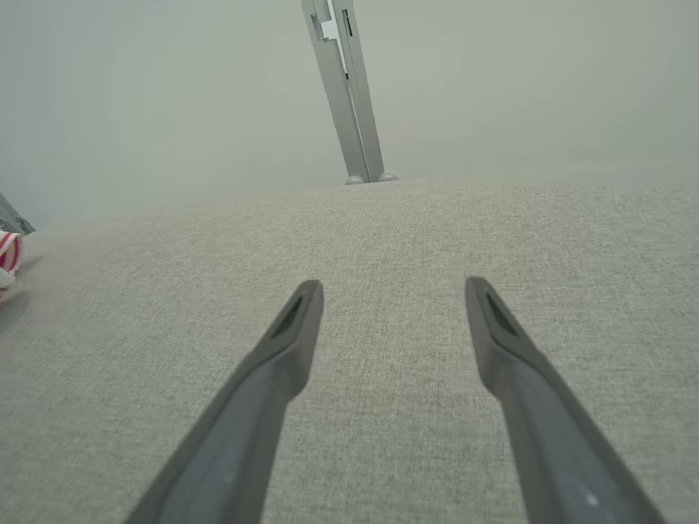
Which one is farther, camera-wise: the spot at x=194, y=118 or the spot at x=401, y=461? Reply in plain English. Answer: the spot at x=194, y=118
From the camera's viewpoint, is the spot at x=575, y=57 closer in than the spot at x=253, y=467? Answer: no
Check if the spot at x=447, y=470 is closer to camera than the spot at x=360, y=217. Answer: yes
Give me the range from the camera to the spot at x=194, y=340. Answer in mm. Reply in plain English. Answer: Close to 223 mm.
